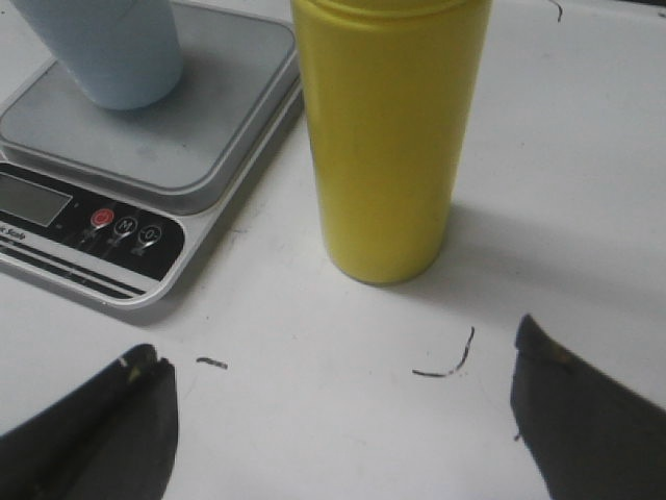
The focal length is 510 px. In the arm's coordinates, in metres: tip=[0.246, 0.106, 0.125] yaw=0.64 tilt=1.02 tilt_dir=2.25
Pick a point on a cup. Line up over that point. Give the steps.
Cup: at (389, 67)
Where the gripper would land: (361, 491)
Offset right in the image ≈ 0.017 m
Offset up in the image ≈ 0.087 m
Image right, in the arm's axes = (cos(yaw), sin(yaw)) = (cos(0.64), sin(0.64)) = (0.802, 0.597)
Image up, in the arm's axes = (-sin(yaw), cos(yaw)) = (-0.597, 0.802)
Move = offset right * image right + offset up * image up = 0.017 * (0.802, 0.597) + 0.087 * (-0.597, 0.802) = (-0.038, 0.080) m
Target = tip + move = (0.246, 0.106) + (-0.038, 0.080) = (0.208, 0.186) m
Length of the move = sqrt((-0.038)^2 + 0.080^2) = 0.089 m
Already lined up (within 0.02 m)? 0.089 >= 0.02, so no
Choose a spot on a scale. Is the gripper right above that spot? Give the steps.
Scale: at (114, 195)
Where the gripper would land: (361, 491)
Offset right in the image ≈ -0.125 m
Offset up in the image ≈ 0.143 m
Image right, in the arm's axes = (cos(yaw), sin(yaw)) = (cos(0.64), sin(0.64)) = (0.802, 0.597)
Image up, in the arm's axes = (-sin(yaw), cos(yaw)) = (-0.597, 0.802)
Move = offset right * image right + offset up * image up = -0.125 * (0.802, 0.597) + 0.143 * (-0.597, 0.802) = (-0.186, 0.040) m
Target = tip + move = (0.246, 0.106) + (-0.186, 0.040) = (0.060, 0.146) m
Length of the move = sqrt((-0.186)^2 + 0.040^2) = 0.190 m
Lined up (within 0.02 m)? 0.190 >= 0.02, so no
